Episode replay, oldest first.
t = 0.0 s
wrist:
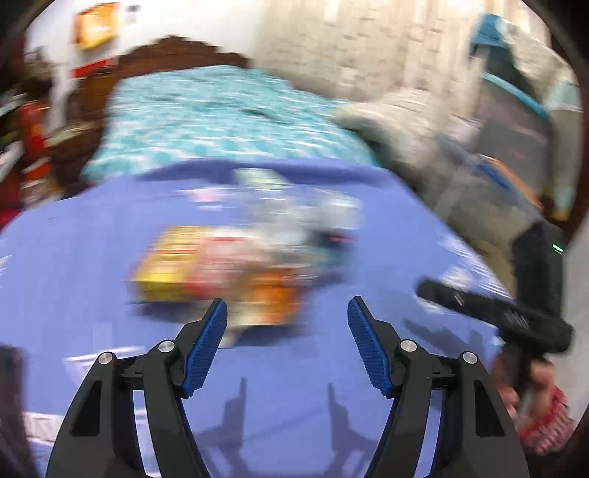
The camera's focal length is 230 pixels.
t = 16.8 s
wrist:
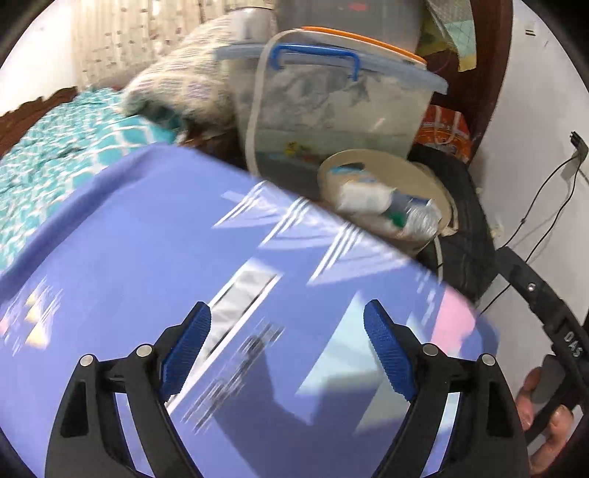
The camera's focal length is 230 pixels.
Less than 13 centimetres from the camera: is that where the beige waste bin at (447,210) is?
no
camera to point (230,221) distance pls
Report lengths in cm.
23.4 centimetres
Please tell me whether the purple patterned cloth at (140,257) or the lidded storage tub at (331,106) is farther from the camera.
the lidded storage tub
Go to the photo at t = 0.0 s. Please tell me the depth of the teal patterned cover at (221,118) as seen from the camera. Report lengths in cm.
80.7 centimetres
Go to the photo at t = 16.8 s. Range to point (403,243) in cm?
24.1 centimetres
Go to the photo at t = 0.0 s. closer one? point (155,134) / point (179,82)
point (155,134)
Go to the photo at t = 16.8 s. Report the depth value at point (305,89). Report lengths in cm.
33.7 centimetres
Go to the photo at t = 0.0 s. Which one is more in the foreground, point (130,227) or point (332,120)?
point (130,227)
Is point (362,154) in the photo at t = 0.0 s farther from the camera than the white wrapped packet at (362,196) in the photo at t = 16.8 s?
yes
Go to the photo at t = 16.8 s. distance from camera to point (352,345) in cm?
15.2 centimetres
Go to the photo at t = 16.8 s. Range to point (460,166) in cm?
69.2 centimetres
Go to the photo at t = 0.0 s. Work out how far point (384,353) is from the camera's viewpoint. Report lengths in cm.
6.9 centimetres
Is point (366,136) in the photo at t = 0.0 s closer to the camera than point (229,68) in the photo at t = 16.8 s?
no
